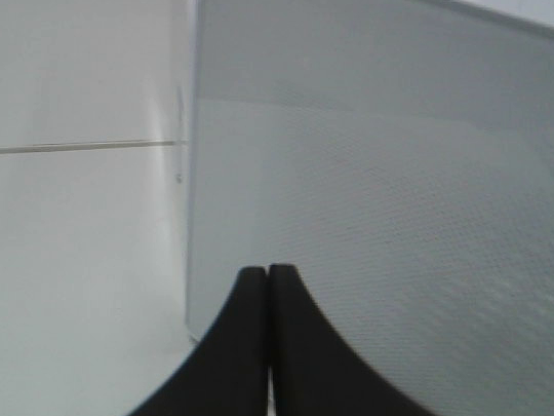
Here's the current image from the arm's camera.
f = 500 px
Question: is the camera less than 10 cm away from the spot at pixel (267, 250)
Answer yes or no.
Answer: no

Question: Which of these is closer to the viewer: the spot at pixel (430, 336) or the spot at pixel (354, 398)?
Answer: the spot at pixel (354, 398)

Question: what depth is the spot at pixel (352, 118) at
Answer: about 17.9 cm

Question: Is the spot at pixel (531, 352) in excess of 10 cm from the lens? Answer yes or no.
Answer: yes

Question: Okay, the spot at pixel (206, 71) versus the spot at pixel (442, 30): which one's closer to the camera?
Answer: the spot at pixel (442, 30)

Question: If I drew a straight line from the spot at pixel (352, 118) to the spot at pixel (206, 71), how long would it be?
Answer: about 7.2 cm

